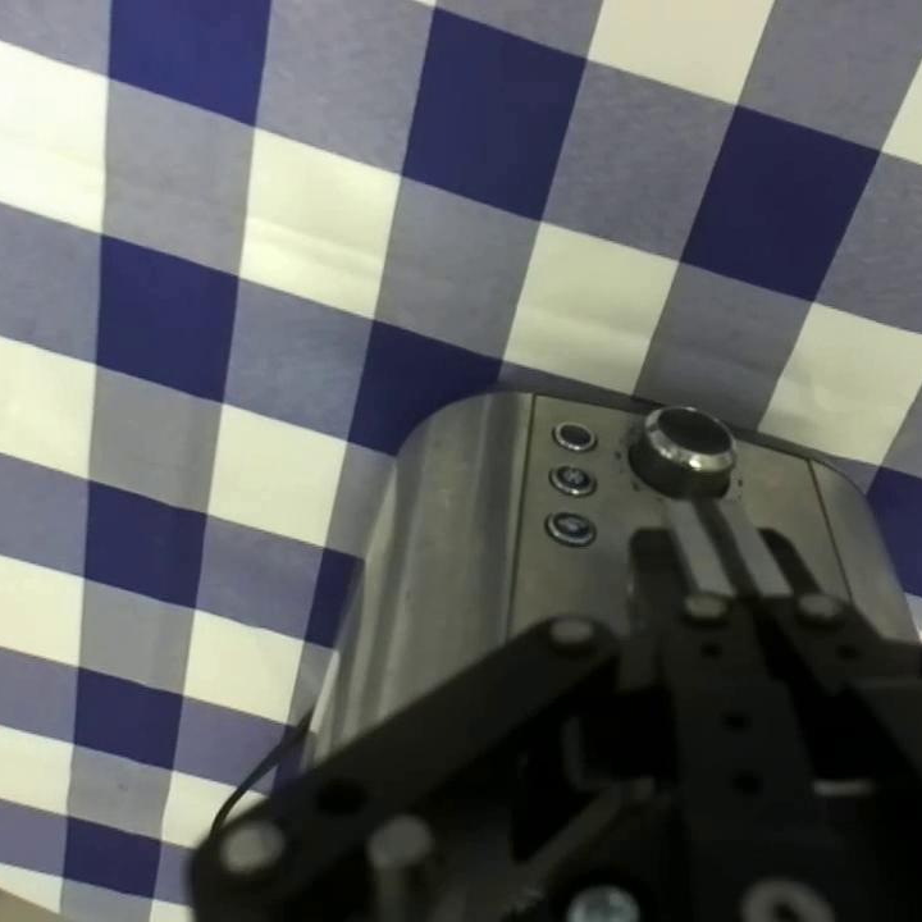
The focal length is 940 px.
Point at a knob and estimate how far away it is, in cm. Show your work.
Location: (684, 452)
Endpoints: (629, 452), (735, 452)
Apparent size = 735 - 629 = 106 px
Physical size ≈ 2.8 cm
Distance from the camera = focal length · physical size / apparent size = 940 · 2.8 / 106 = 24.8 cm
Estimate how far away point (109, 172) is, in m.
0.26
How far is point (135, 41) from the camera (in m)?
0.25
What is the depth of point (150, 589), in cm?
33.7
